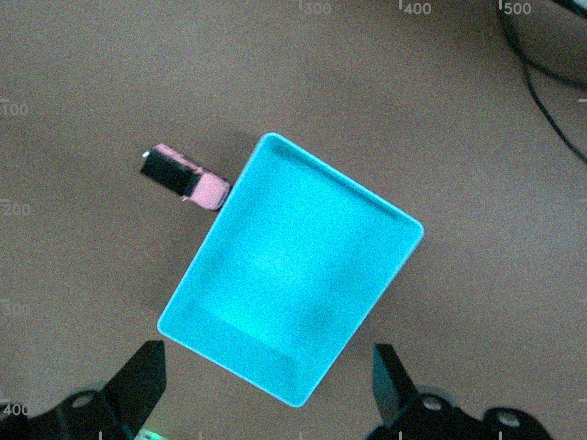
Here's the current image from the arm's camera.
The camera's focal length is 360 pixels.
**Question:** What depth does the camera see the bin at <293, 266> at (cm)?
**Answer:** 54.0

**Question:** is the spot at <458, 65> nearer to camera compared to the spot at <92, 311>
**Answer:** Yes.

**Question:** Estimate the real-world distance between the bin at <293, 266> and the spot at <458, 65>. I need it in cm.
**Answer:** 36.5

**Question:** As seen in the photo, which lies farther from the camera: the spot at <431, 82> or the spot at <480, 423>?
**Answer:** spot at <431, 82>

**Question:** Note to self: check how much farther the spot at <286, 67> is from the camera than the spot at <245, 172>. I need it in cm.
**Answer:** 6.7

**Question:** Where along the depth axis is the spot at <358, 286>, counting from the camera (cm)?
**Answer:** 50.4

